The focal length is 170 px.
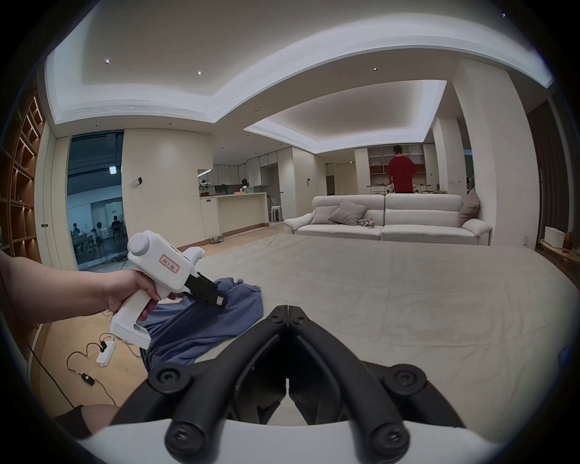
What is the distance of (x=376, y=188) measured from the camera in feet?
16.95

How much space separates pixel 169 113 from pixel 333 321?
3303 millimetres

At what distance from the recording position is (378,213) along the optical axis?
2166mm

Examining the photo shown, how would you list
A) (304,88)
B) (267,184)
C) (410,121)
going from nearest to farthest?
(304,88) < (410,121) < (267,184)

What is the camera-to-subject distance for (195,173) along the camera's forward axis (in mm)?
2865

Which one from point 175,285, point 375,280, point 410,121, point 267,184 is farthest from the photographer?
point 267,184

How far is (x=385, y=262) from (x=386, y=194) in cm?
193.9

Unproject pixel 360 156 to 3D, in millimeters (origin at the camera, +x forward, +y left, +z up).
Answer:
(5045, -2334, 2521)

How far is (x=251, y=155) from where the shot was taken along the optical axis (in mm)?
5246

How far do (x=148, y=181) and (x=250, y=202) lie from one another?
2568mm

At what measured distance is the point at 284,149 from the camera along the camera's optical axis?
4.89 meters

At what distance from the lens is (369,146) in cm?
480.9

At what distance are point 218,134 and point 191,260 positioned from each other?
385.6cm

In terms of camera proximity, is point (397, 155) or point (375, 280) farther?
point (397, 155)

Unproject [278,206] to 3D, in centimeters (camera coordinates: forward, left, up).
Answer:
(599.5, 40.9, 91.9)

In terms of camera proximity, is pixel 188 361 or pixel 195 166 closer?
pixel 188 361

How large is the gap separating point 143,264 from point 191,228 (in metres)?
3.17

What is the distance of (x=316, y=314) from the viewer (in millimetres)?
391

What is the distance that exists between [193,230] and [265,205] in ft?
7.14

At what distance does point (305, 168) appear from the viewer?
17.726ft

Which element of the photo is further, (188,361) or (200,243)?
(200,243)

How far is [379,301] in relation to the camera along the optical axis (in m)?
0.40

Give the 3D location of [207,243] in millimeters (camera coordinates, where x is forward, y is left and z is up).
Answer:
(3215, 1678, -219)
